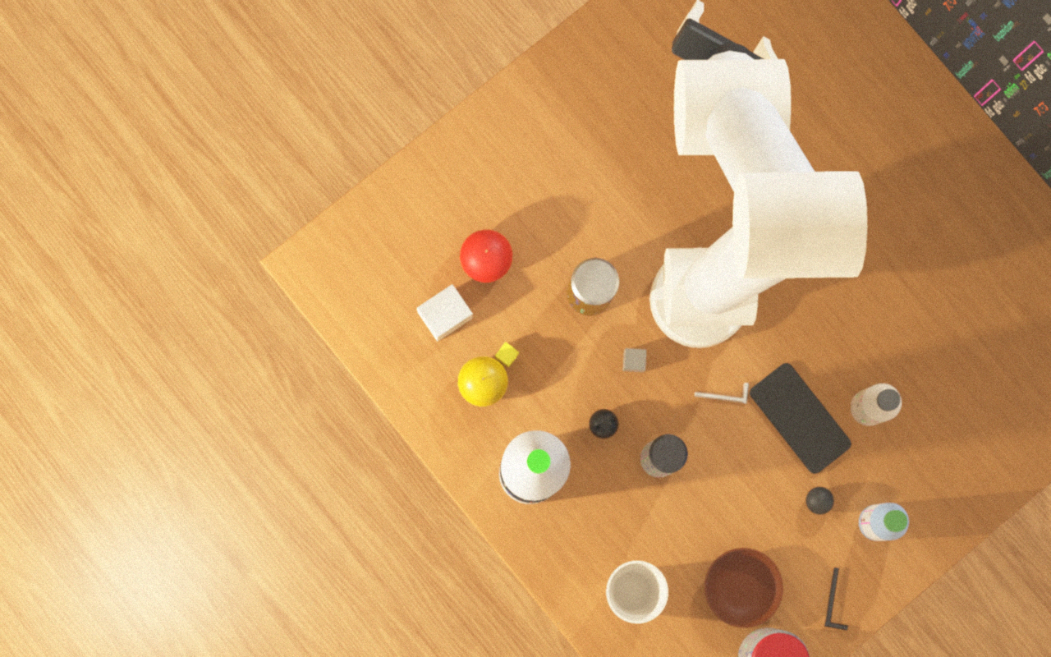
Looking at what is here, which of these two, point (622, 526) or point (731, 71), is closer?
point (731, 71)

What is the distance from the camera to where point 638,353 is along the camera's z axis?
2581mm

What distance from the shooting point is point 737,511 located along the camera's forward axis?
2587 millimetres

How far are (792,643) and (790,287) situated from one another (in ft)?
1.696

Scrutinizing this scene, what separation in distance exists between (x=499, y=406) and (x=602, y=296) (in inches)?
9.16

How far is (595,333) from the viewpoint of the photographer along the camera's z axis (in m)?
2.613

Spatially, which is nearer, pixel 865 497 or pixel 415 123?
pixel 865 497

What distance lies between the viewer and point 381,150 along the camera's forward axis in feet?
11.492

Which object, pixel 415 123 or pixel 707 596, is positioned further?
pixel 415 123

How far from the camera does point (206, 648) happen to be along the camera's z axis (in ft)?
11.067

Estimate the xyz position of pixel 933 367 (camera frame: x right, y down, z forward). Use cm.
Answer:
(58.8, 5.6, 262.2)

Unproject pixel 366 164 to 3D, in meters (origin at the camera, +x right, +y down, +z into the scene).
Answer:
(-0.306, -0.315, 3.498)

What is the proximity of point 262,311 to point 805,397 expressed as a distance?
124.8cm

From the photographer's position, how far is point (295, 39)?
11.566ft

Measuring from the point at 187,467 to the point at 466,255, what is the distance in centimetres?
107.9

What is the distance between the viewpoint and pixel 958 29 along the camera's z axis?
8.383 ft

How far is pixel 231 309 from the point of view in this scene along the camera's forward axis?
3.455 metres

